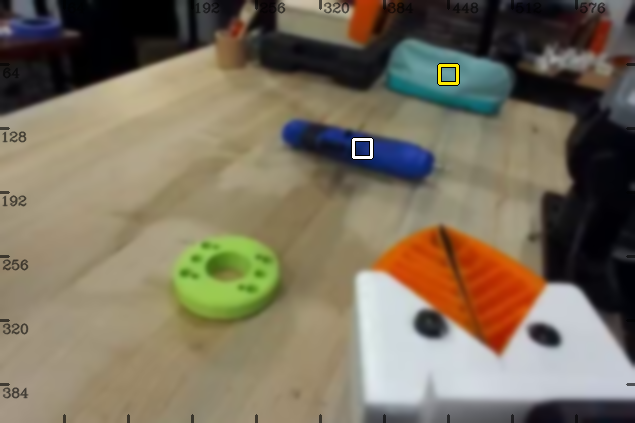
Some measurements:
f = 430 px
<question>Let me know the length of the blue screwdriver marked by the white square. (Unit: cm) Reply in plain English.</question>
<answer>The true length of the blue screwdriver marked by the white square, not its pixel size, is 21.1 cm.</answer>
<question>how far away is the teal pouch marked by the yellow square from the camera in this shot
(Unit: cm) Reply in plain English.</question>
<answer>The teal pouch marked by the yellow square has a depth from the camera of 80.5 cm.</answer>
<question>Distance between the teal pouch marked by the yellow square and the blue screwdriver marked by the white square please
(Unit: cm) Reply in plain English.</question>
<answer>In the real scene, the teal pouch marked by the yellow square and the blue screwdriver marked by the white square are separated by 35.5 cm, point to point.</answer>
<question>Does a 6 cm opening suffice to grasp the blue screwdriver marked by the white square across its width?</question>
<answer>yep</answer>
